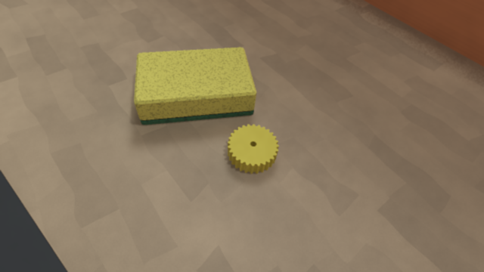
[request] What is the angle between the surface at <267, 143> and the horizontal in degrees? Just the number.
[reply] 0
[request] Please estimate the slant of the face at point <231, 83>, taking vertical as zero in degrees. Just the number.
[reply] 90
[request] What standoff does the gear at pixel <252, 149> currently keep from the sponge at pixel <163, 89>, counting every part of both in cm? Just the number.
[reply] 2
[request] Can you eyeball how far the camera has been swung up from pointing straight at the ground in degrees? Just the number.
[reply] 37
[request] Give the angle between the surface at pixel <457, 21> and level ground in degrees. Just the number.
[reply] 90
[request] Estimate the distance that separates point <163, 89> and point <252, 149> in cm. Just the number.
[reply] 9
